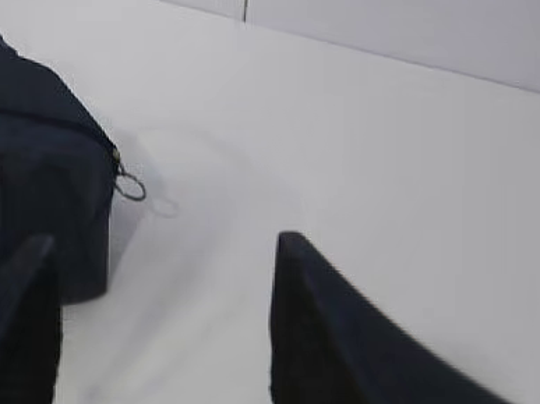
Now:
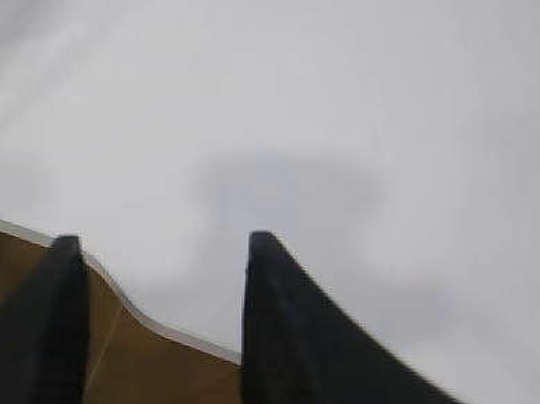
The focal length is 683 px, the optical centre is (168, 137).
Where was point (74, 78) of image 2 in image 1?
[214, 346]
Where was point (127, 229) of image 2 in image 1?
out of view
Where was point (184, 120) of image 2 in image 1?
hidden
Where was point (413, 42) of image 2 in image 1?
[513, 338]
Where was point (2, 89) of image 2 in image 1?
[156, 351]
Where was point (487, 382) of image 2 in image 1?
out of view
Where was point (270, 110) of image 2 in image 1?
hidden
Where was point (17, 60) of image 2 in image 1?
[169, 325]
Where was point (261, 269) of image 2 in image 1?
on the gripper
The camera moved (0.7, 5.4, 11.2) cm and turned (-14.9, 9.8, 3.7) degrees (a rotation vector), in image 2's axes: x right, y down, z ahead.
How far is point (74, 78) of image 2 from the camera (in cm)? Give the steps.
Same point in image 1: (214, 346)
Lens distortion: small
Corrected for the turn = (214, 346) rotated by (14.9, -9.8, -3.7) degrees = (104, 163)
Disparity in y = 163 - 78 = 85 px
Pixels from centre = 163 - 137 = 26 px
Depth = (focal length × move down - pixels from centre × move ahead) / disparity = (683 × 5.4 - 26 × 11.2) / 85 = (3688.2 - 291.2) / 85 = 3397 / 85 = 40.0 cm
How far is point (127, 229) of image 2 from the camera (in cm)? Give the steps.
Same point in image 1: out of view, so can't triangulate
Estimated depth ≈ 34.5 cm
